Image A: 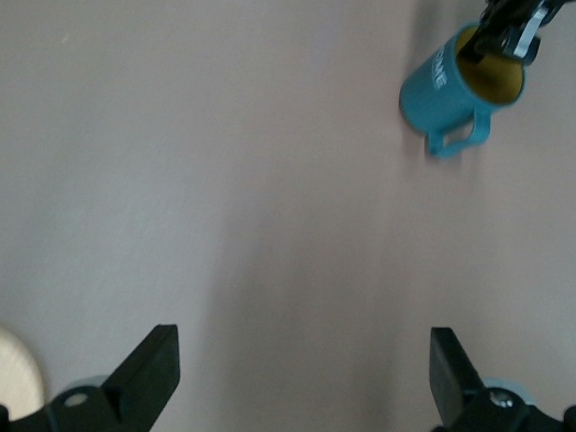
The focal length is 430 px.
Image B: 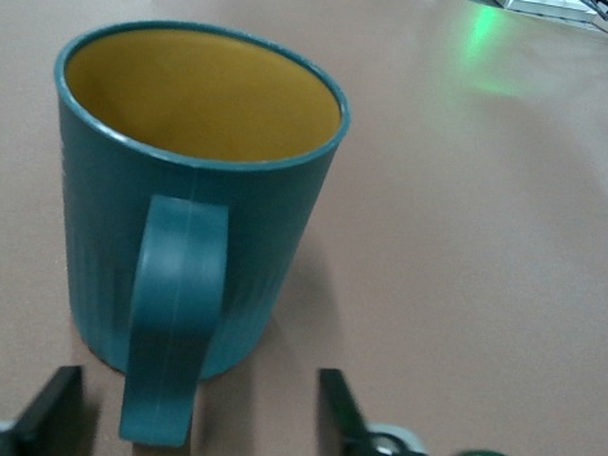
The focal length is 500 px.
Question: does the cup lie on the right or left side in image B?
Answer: left

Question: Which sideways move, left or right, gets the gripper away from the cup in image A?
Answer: left

